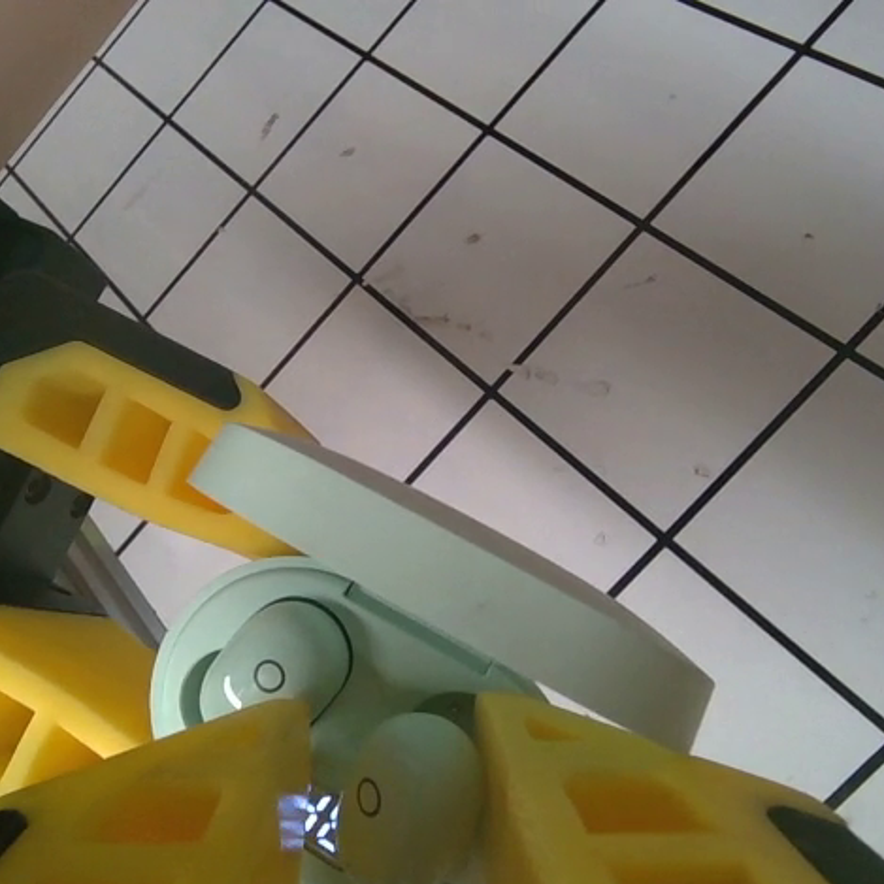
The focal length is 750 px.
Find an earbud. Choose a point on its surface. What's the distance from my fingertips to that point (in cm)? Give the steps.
Where the fingertips would meet: at (392, 735), depth ≈ 9.3 cm
Earbud: at (291, 651), depth ≈ 9.3 cm
Forward = object depth − fingertip depth = 9.3 − 9.3 = 0.0 cm
Right of the fingertips ≈ -1.3 cm
Down from the fingertips ≈ -1.1 cm
Distance = √(forward² + right² + down²) = √(0.0² + (-1.3)² + (-1.1)²) = 1.7 cm
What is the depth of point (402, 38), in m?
0.415
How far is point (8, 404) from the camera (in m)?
0.105
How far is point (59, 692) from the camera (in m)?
0.103
